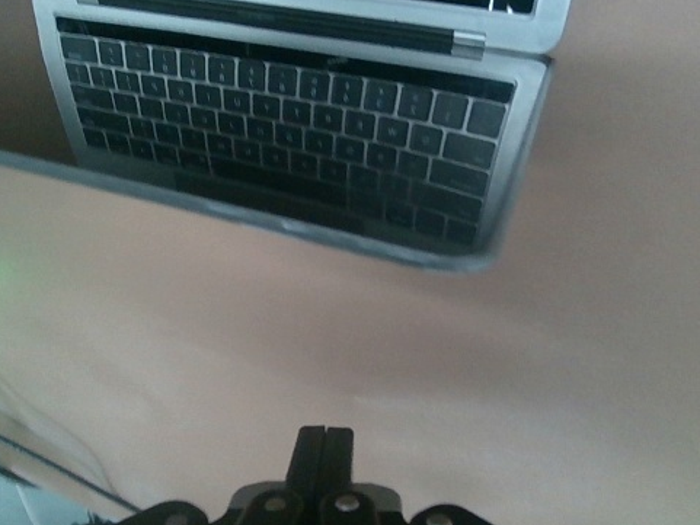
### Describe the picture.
An open silver laptop with a black keyboard sits on a plain beige surface, with a black gripper at the bottom edge and a dark cable in the lower left.

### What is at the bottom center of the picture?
It is a black gripper with visible screws.

### What is the distance between the camera and the spot seen at <290, 125>?
276mm

### am i right that point <88, 58> is further from camera than point <133, 229>
Answer yes or no.
No

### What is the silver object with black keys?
an open laptop

### Based on this photo, what's the distance between the spot seen at <290, 125> and point <133, 229>?
191mm

